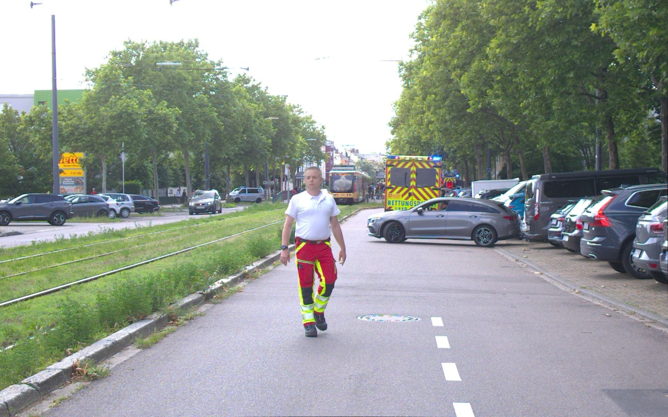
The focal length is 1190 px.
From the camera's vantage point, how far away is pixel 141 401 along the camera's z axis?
8.52 meters

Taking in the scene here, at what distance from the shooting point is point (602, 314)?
15180 mm

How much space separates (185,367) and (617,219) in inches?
486

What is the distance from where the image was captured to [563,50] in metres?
33.5

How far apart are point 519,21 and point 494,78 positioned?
99.1 inches

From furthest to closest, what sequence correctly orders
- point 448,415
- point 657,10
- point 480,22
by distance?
1. point 480,22
2. point 657,10
3. point 448,415

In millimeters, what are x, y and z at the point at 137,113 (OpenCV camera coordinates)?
(-11960, -5538, 73269)

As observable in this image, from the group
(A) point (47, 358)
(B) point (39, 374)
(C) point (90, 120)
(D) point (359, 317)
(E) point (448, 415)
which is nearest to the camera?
(E) point (448, 415)

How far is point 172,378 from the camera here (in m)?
9.51

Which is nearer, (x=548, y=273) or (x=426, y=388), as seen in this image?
(x=426, y=388)

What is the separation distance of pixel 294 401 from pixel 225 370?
4.88 feet

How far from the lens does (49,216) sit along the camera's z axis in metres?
58.0

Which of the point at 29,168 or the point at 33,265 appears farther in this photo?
the point at 29,168

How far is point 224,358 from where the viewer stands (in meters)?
10.6

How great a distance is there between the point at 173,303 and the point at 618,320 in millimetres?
5323

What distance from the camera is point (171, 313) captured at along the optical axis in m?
12.9

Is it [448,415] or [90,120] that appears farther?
[90,120]

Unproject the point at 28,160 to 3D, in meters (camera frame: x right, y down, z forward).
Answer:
(-18.86, -2.69, 74.01)

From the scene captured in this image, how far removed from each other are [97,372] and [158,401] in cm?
94

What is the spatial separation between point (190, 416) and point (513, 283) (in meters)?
13.1

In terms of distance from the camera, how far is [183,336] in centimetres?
1212

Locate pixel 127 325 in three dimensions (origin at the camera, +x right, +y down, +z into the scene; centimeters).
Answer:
(-207, 122, 1210)

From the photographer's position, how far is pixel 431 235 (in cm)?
3537
